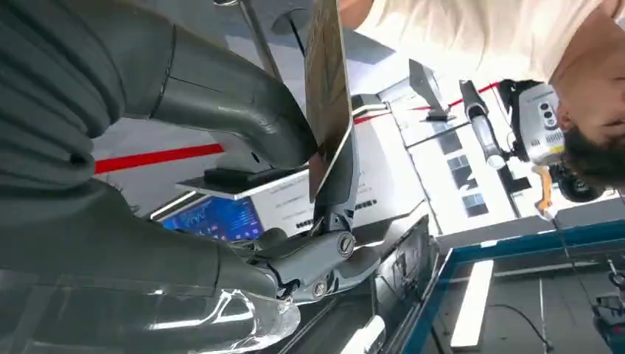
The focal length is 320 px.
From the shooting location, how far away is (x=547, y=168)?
156.3 cm

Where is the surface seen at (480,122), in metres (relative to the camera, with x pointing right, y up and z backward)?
(0.898, 0.303, -1.706)

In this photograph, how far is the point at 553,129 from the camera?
58.04 inches

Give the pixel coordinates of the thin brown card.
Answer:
(328, 88)

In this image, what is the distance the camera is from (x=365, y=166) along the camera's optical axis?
580.0 cm

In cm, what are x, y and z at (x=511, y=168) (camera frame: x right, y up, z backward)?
(342.1, 18.5, -547.4)

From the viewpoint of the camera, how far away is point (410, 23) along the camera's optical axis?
57.4 cm

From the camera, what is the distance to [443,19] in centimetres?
57.0

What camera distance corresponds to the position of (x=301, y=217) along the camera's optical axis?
6769 millimetres

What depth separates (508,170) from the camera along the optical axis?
550.3 centimetres

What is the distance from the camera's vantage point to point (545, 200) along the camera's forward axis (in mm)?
1579
